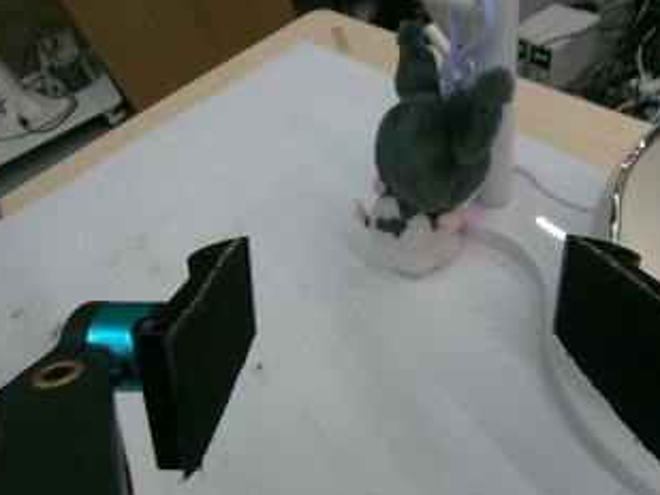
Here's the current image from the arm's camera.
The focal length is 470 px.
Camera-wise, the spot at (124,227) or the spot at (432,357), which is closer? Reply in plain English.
In the depth comparison of the spot at (124,227) and the spot at (432,357), the closer one is the spot at (432,357).
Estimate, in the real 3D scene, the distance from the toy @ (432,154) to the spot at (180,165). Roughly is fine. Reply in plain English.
The straight-line distance between the toy @ (432,154) and the spot at (180,165) is 274 mm.
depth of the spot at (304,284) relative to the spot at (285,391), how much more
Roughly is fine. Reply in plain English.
Measured from the camera, the spot at (304,284) sits behind the spot at (285,391) by 43 mm.
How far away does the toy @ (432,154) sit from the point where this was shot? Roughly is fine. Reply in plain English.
Along the camera's viewing axis, the toy @ (432,154) is 215 mm out.
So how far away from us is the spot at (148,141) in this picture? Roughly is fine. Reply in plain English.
The spot at (148,141) lies at roughly 459 mm from the camera.
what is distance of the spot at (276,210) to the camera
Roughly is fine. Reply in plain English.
The camera is separated from the spot at (276,210) by 349 mm.
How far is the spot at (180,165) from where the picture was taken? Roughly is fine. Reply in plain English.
Relative to the camera, the spot at (180,165) sits at a depth of 419 mm.
